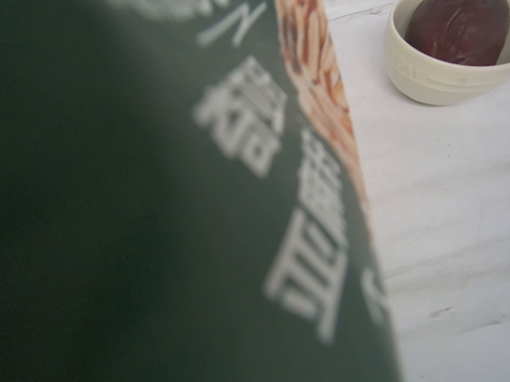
### Give the distance from the end effector fingertips to the cream bowl at (461, 85). A rough figure will do.
236 mm

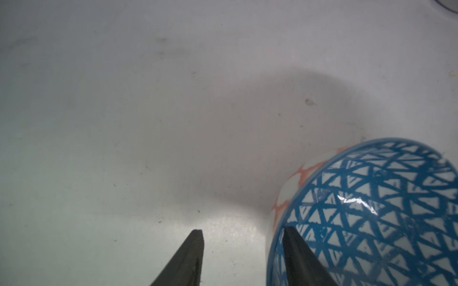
### Give the distance from the end effector fingertips to the breakfast bowl at (371, 202). A rough figure will do.
109 mm

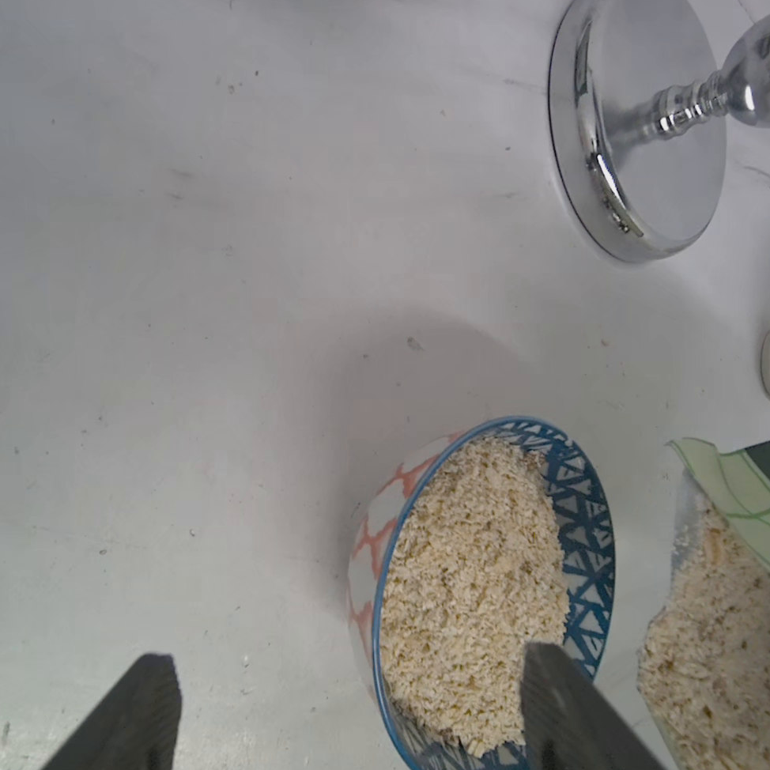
### Give the distance from the end effector fingertips to the breakfast bowl at (586, 517). A rough figure will do.
154 mm

